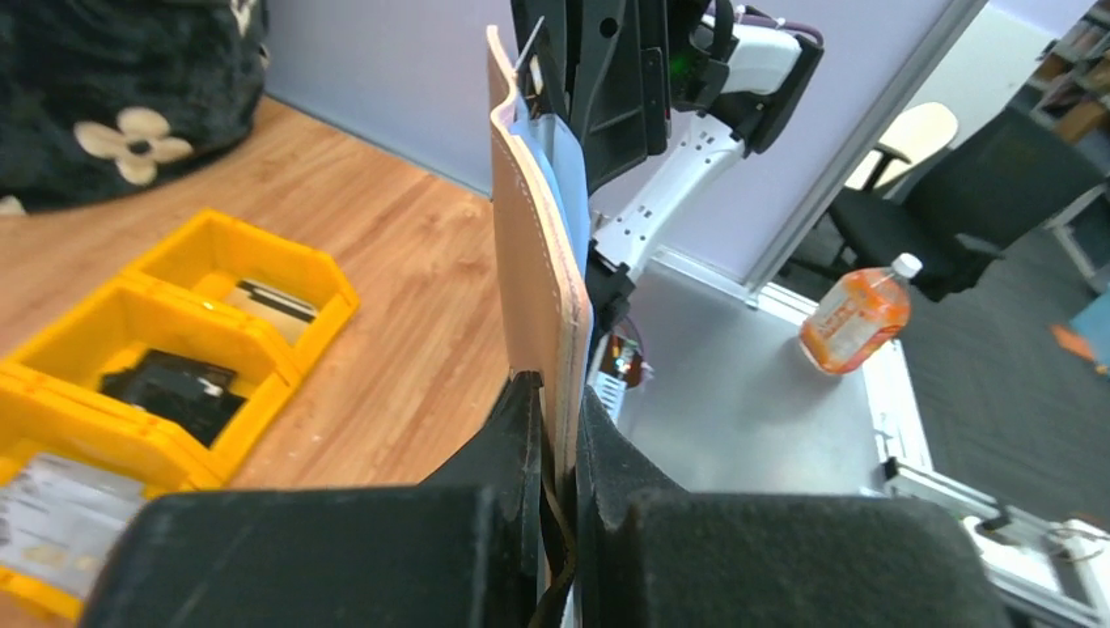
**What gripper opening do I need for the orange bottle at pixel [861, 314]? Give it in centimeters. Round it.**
about 10 centimeters

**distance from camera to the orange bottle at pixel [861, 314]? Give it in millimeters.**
about 785 millimeters

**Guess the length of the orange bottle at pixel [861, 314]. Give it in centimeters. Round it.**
about 20 centimeters

